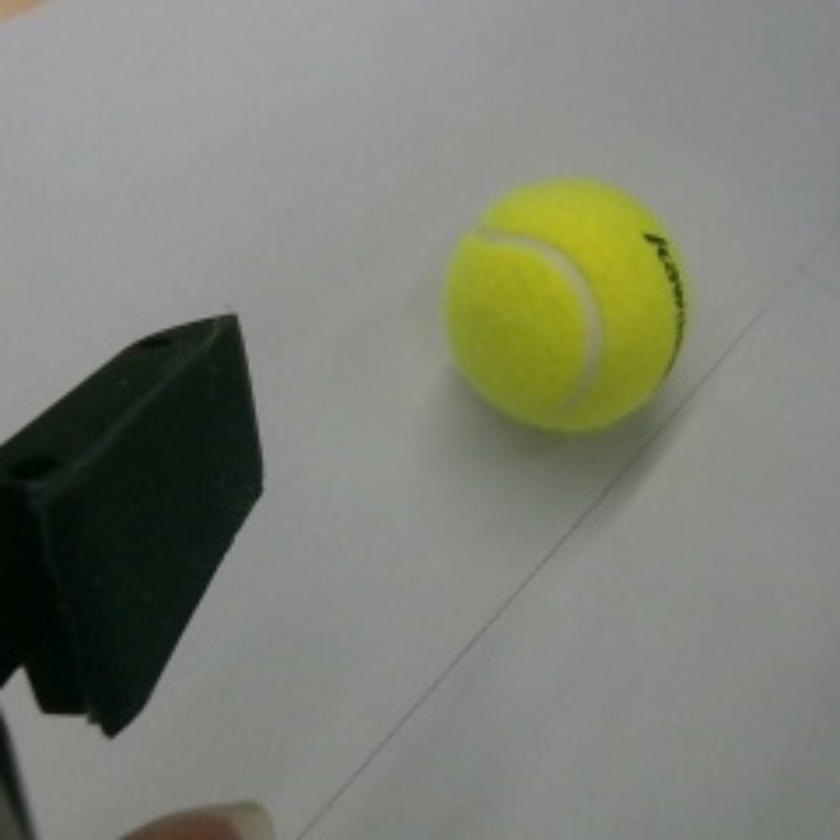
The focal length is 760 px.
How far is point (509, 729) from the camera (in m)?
0.183
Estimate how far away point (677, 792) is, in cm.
17.9
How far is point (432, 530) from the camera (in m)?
0.206
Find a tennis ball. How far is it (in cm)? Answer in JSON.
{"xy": [565, 292], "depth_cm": 17.7}
